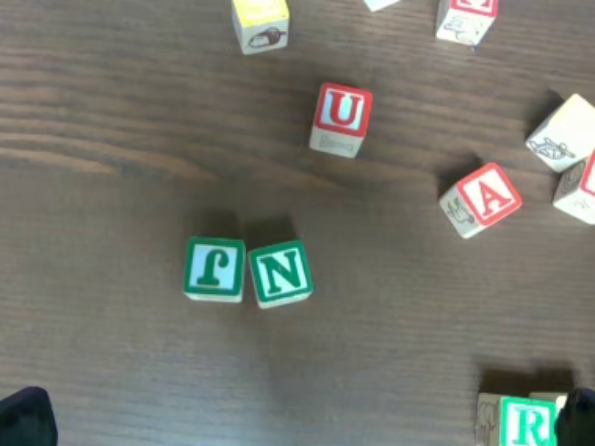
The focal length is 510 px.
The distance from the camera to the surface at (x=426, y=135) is 327 mm.
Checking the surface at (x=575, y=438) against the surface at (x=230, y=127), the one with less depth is the surface at (x=575, y=438).
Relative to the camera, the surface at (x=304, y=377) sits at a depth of 284 mm.
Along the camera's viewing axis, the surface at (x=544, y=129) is 307 mm out.
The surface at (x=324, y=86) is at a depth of 297 mm.
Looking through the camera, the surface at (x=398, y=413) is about 282 mm away.
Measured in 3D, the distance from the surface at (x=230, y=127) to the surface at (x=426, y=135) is 124 mm.
